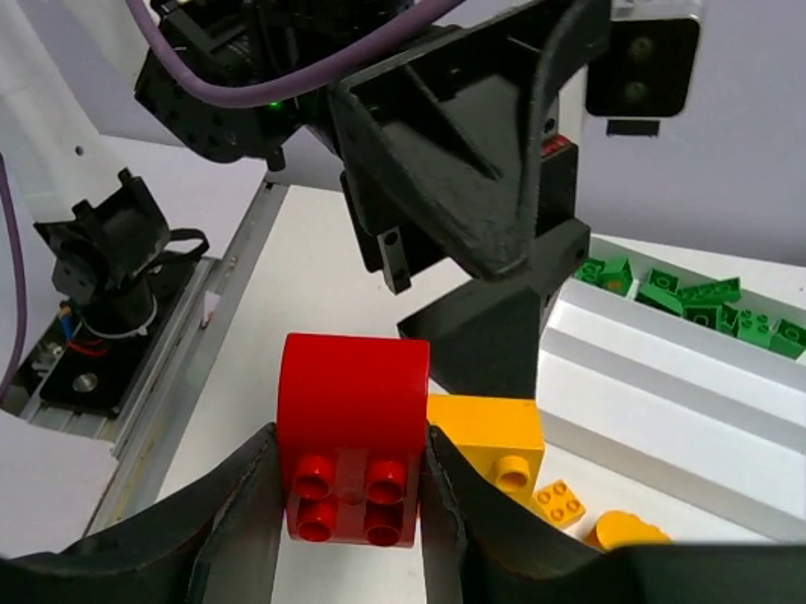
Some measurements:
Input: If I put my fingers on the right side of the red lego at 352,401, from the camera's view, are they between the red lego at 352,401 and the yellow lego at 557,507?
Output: yes
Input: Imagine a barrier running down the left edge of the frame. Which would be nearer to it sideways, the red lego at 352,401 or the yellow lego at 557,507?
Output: the red lego
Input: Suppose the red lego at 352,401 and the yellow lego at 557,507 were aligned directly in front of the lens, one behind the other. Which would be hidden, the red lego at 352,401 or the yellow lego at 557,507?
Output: the yellow lego
